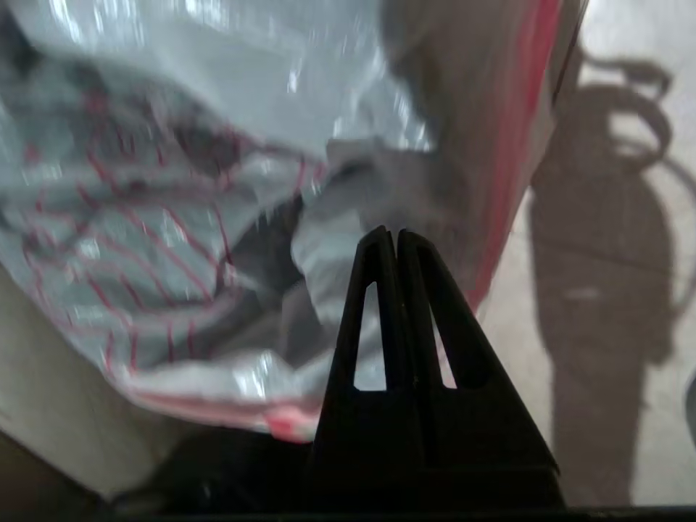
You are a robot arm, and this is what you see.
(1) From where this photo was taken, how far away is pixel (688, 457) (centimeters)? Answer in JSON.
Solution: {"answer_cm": 48}
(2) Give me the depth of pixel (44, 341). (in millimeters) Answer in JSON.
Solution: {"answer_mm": 832}
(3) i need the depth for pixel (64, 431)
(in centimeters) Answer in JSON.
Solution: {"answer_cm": 94}
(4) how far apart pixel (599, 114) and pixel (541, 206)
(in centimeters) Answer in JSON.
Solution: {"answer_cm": 9}
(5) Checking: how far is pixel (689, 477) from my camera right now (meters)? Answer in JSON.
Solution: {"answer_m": 0.49}
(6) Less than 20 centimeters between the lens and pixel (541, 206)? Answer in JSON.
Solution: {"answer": false}
